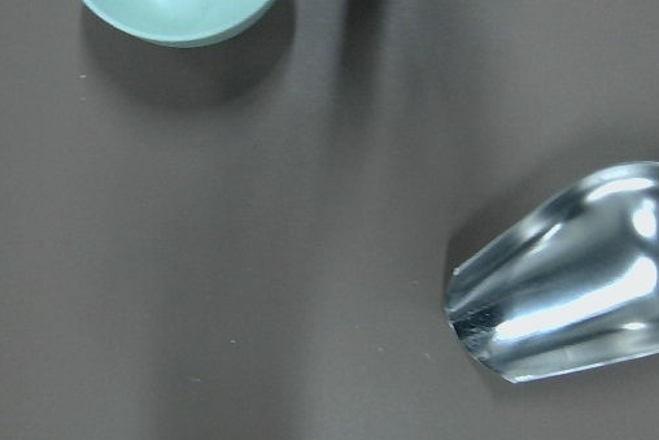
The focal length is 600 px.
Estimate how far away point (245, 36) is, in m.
0.368
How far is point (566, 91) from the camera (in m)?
0.350
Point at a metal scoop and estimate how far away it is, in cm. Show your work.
Pixel: (579, 290)
Edge pixels: (556, 195), (594, 366)
Span in the image = √((594 - 556)² + (366 - 195)²) = 175 px
Actual span ≈ 9.4 cm
Distance = focal length · actual span / span in the image = 600 · 9.4 / 175 = 32.2 cm
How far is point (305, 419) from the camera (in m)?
0.353
